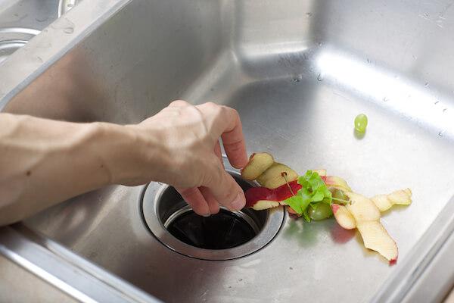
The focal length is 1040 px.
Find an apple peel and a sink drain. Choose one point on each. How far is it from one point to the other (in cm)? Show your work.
Apple peel: pixel (371, 226), depth ≈ 80.3 cm
Sink drain: pixel (208, 229), depth ≈ 87.5 cm
Gap across the image ≈ 12.7 cm
Depth gap = 87.5 - 80.3 = 7.2 cm
Distance = √(gap across the image² + depth gap²) = √(12.7² + 7.2²) = 14.6 cm
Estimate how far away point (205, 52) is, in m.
0.927
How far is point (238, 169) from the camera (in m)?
0.861
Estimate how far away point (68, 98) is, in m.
0.799
